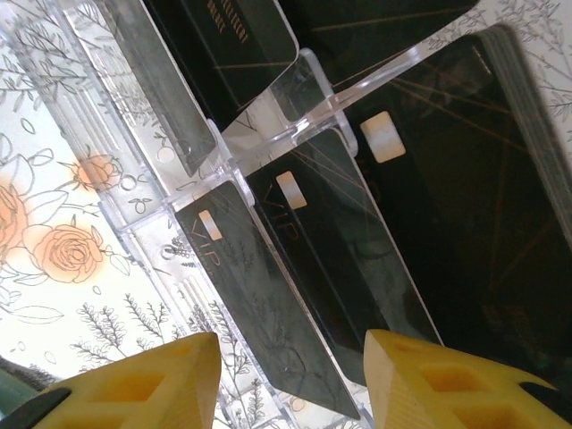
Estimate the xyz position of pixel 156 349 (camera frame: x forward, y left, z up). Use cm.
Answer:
(8.0, 3.0, -3.1)

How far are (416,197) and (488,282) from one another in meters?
0.026

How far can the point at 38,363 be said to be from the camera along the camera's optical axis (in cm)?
15.8

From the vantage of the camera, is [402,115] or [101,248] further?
[101,248]

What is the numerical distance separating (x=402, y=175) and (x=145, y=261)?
0.127 meters

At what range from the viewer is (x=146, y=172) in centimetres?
16.1

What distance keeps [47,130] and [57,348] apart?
0.099 metres

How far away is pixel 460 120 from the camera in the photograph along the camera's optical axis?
0.073 metres

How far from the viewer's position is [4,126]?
0.494ft

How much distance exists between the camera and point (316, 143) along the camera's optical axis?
93 millimetres

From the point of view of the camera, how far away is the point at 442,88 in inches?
2.87

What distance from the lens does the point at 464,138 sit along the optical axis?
7.4 cm

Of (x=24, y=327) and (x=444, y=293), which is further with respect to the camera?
(x=24, y=327)

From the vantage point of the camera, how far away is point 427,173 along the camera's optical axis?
0.081 m

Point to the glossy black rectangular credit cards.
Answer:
(332,241)

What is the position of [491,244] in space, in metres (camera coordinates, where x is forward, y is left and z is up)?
(0.079, -0.046, -0.007)
